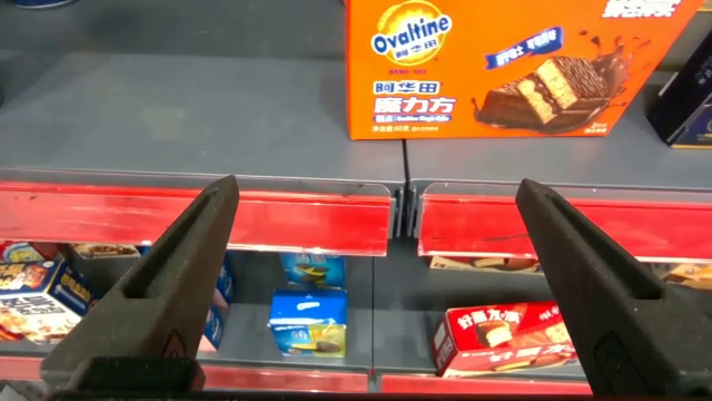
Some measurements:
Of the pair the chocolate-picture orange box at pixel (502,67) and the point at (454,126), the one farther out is the point at (454,126).
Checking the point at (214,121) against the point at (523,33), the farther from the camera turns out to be the point at (214,121).
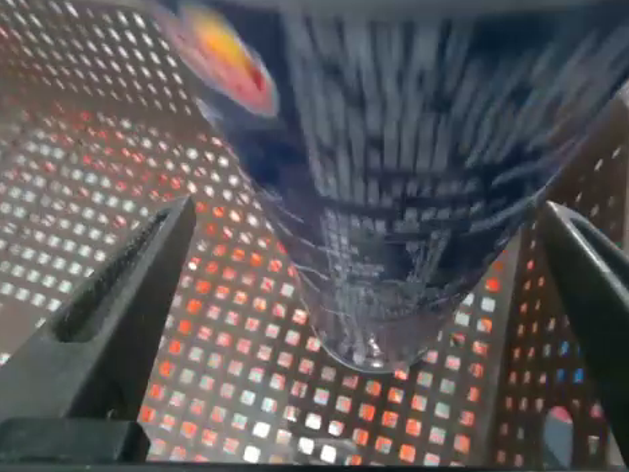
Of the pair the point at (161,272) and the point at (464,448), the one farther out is the point at (464,448).
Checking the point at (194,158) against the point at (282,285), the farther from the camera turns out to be the point at (194,158).
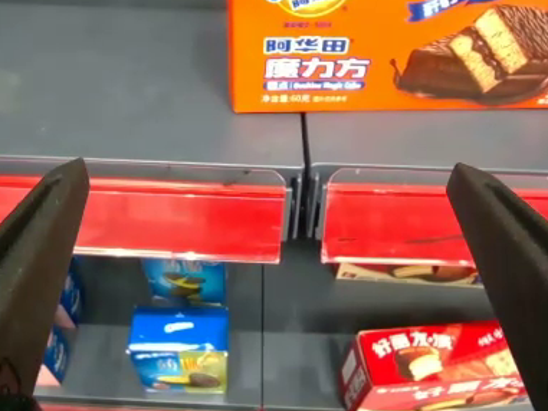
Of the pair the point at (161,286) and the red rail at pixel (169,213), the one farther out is the point at (161,286).
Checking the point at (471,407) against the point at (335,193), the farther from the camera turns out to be the point at (471,407).
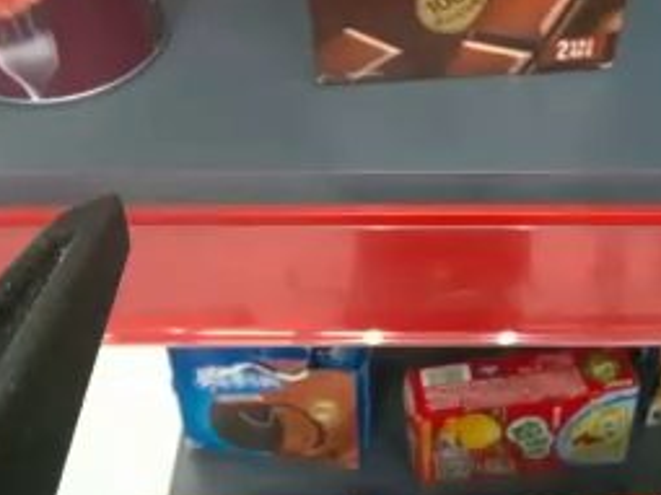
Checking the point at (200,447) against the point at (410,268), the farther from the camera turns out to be the point at (200,447).
